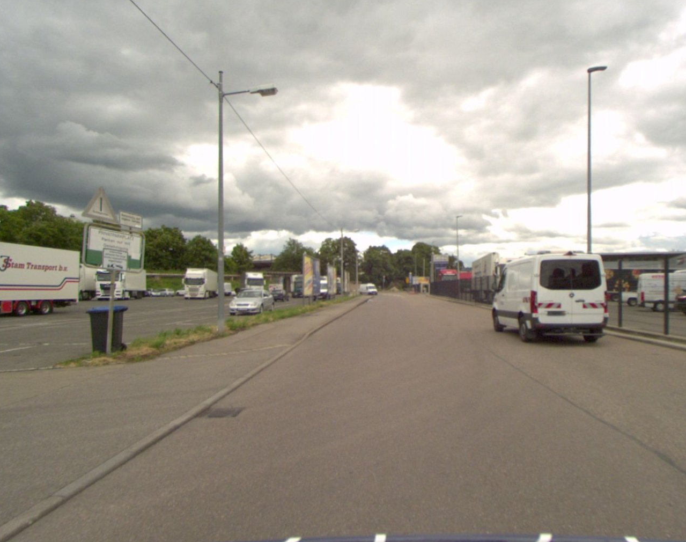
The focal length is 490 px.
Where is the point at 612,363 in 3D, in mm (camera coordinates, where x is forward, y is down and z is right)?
(9596, 1916, 5634)

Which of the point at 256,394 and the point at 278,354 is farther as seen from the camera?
the point at 278,354

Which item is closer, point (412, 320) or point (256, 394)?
point (256, 394)

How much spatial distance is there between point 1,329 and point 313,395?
19901 mm

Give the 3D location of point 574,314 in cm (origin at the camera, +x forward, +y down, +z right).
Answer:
(1075, 100, 538)

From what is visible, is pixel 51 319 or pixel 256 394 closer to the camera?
pixel 256 394

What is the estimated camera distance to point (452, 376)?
8703 millimetres

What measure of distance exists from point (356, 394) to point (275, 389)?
61.5 inches

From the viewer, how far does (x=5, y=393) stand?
26.4 feet

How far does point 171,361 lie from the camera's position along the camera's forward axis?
11.1 metres

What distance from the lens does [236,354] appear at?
489 inches

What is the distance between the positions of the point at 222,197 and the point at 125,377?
297 inches

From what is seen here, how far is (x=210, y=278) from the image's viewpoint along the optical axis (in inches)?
2654

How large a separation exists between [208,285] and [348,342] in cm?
5498

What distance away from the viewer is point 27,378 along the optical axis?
30.3 feet

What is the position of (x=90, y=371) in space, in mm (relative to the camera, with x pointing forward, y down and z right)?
(9875, 1968, -4831)

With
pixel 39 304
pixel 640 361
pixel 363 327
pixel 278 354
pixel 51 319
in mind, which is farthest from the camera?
pixel 39 304

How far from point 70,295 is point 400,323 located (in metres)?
22.7

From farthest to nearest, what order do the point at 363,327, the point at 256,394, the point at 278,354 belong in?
the point at 363,327 > the point at 278,354 > the point at 256,394

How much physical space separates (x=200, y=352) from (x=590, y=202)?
47.5ft

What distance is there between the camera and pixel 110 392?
820 cm

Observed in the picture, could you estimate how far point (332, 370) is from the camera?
10.0 m

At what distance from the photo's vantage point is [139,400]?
7.65 m
